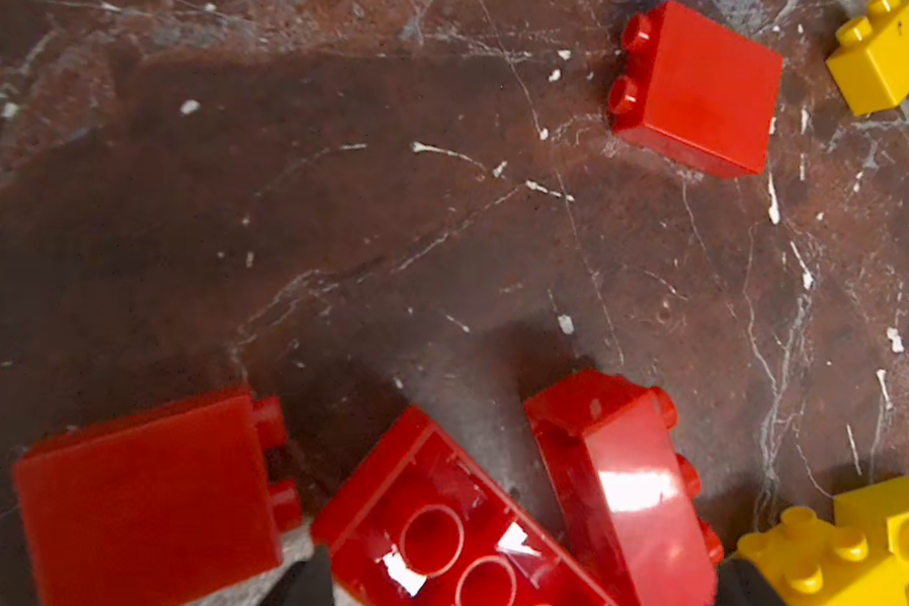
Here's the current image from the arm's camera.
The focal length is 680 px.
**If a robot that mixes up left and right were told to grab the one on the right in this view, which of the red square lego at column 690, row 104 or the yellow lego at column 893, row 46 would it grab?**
The red square lego

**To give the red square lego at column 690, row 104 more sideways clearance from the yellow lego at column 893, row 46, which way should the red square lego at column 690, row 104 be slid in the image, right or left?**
Left

